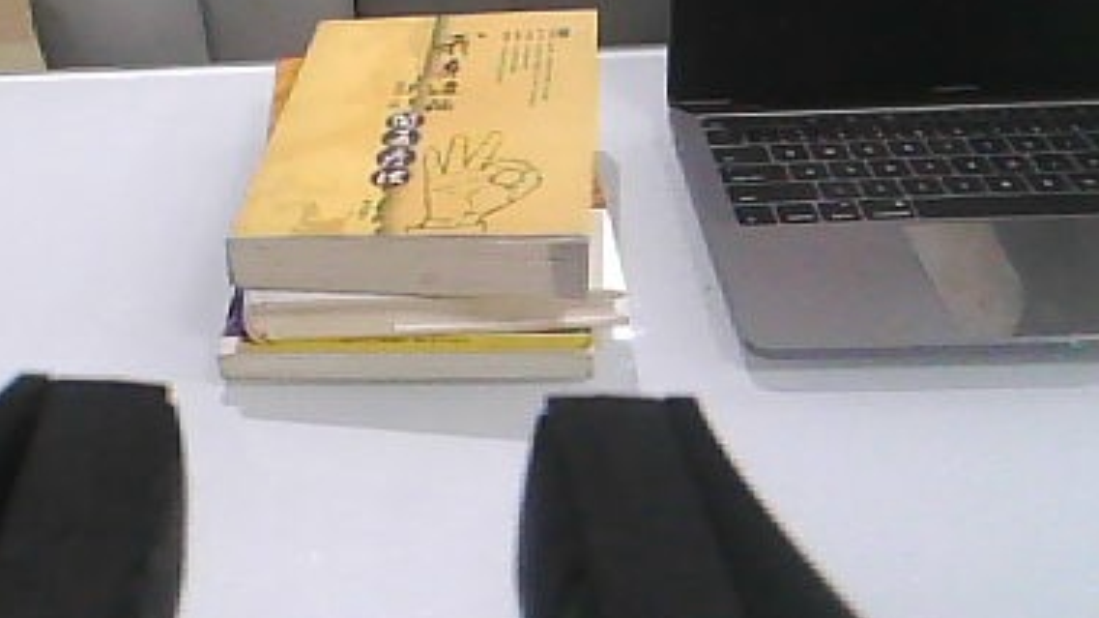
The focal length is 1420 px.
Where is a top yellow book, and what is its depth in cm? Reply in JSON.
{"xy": [430, 149], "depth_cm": 61.9}
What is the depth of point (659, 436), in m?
0.11
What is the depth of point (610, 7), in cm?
103.2
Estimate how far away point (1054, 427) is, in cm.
53.9
